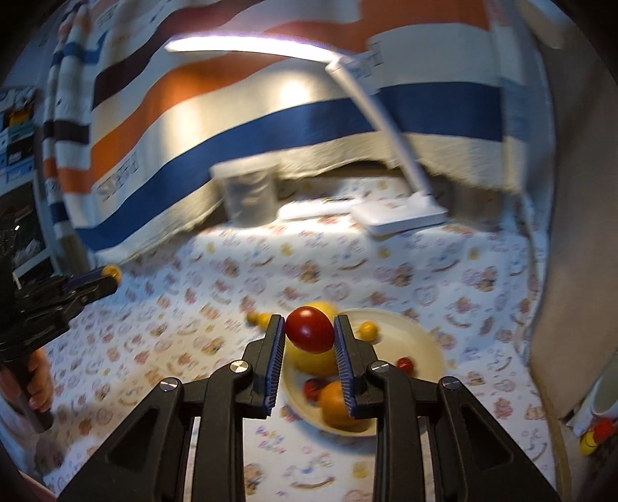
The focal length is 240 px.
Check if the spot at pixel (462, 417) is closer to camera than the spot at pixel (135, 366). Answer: Yes
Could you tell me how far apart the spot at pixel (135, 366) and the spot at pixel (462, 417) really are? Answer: Approx. 41.3 cm
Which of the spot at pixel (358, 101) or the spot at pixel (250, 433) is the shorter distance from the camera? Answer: The spot at pixel (250, 433)
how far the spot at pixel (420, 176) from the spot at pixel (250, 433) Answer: Approx. 37.8 cm
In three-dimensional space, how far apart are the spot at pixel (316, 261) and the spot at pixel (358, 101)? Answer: Approx. 22.0 cm
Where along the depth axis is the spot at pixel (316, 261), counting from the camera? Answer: Approx. 32.8 cm
